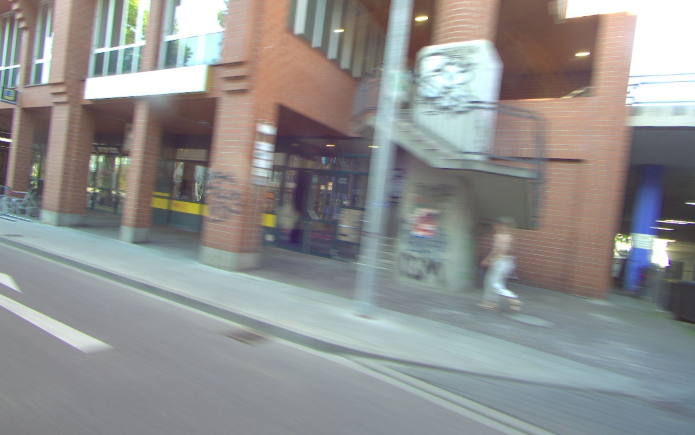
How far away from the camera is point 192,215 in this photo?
49.5 ft

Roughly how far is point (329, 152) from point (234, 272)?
7796mm

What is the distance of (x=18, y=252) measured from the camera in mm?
8153

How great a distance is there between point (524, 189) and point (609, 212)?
440 centimetres

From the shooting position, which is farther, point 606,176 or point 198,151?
point 198,151

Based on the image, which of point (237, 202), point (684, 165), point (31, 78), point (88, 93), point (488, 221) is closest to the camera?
point (237, 202)

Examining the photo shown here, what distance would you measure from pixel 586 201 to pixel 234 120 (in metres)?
9.23

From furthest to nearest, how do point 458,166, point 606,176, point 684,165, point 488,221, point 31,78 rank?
point 31,78
point 684,165
point 606,176
point 488,221
point 458,166

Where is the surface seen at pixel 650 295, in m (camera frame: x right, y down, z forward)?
(8.73, 2.17, 11.90)

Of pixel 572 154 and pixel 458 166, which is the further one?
pixel 572 154

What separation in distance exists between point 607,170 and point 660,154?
329 cm

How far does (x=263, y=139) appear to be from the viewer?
8589mm

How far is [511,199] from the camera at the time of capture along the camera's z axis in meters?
8.43

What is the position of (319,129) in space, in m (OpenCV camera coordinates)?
(-0.78, -2.34, 11.08)

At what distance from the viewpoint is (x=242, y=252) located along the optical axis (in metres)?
8.36

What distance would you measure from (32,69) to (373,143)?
12720 mm

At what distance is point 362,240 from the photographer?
1106 centimetres

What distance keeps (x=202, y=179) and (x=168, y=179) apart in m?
1.46

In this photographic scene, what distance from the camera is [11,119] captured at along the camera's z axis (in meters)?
17.0

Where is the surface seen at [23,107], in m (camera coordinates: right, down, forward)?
(-11.50, -3.76, 13.89)

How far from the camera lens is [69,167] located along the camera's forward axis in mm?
12024

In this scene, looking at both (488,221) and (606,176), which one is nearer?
(488,221)

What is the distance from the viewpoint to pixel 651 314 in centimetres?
1006
